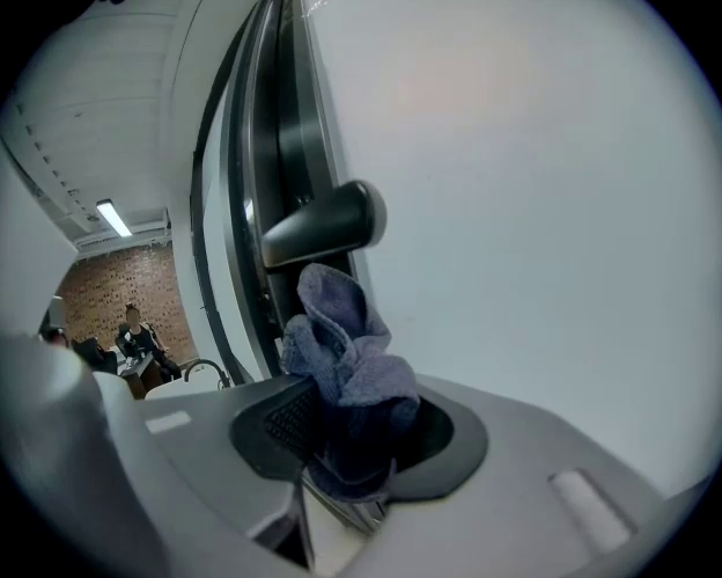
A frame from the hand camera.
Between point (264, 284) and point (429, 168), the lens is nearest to point (429, 168).
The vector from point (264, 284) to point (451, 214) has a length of 16.6 cm.
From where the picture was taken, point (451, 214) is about 9.3 cm away.
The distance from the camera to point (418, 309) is 11.9 cm.
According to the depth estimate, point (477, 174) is 7.7 cm from the camera.
